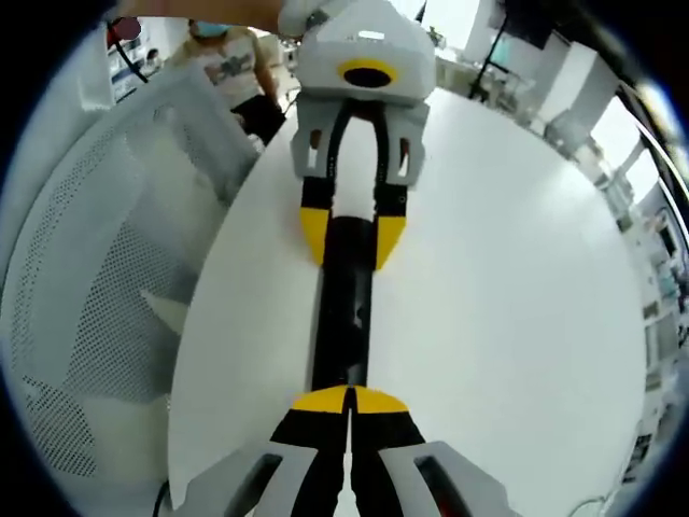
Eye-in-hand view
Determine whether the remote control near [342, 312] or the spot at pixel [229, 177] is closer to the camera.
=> The remote control near [342, 312]
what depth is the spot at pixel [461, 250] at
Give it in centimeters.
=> 20.7 centimeters
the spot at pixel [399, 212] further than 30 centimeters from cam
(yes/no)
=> No
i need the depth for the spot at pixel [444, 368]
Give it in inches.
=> 6.3 inches
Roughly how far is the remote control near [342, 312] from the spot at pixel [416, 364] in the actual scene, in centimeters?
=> 7.0 centimeters
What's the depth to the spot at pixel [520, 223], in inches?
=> 9.4 inches
